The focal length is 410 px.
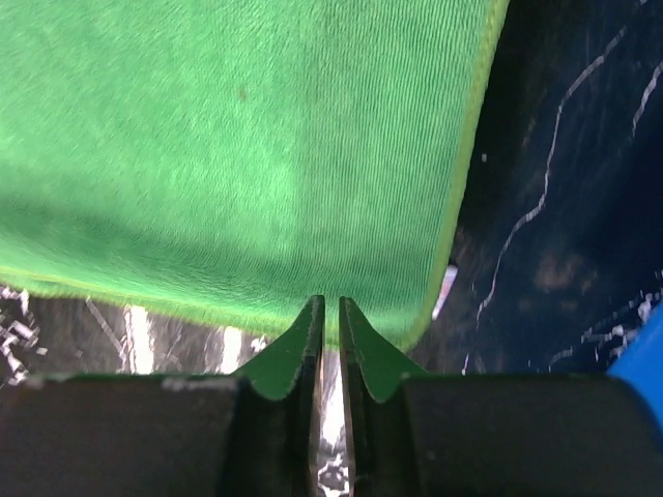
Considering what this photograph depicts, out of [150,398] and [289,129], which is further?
[289,129]

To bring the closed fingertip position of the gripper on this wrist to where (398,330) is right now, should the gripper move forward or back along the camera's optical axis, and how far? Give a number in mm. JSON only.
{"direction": "forward", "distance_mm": 29}

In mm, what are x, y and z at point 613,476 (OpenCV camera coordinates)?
(20, 16, 29)

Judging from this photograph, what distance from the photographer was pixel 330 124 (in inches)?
5.66

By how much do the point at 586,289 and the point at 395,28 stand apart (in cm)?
12.4

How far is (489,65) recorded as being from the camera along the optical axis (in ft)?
0.417

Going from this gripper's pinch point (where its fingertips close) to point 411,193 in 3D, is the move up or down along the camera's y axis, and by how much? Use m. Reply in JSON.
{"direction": "up", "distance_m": 0.042}

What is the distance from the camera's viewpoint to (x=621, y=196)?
0.143 metres

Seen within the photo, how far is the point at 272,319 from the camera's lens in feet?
0.618

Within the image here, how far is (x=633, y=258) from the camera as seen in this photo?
0.153 m

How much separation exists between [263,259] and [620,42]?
0.145 m

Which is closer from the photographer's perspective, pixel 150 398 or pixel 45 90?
pixel 150 398

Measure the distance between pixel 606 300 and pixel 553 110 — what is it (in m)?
0.082

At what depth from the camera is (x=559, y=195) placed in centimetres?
14.6

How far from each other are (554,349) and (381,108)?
0.426 ft

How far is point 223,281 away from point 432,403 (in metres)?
0.154

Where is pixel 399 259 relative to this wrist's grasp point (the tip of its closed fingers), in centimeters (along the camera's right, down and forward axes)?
(2.7, -1.7, 1.4)

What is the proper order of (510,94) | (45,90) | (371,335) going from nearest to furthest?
(371,335)
(510,94)
(45,90)

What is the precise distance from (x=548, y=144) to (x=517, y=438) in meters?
0.134

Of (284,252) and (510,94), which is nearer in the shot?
(510,94)

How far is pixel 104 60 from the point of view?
0.147m

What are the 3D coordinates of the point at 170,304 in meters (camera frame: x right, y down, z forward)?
(-0.081, 0.026, 0.199)

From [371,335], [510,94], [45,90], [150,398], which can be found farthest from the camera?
[45,90]

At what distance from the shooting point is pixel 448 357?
19.2cm

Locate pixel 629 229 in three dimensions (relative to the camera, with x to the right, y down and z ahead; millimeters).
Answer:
(108, -9, 148)

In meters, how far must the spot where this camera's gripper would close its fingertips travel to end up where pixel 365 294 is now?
0.028

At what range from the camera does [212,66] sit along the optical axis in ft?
0.463
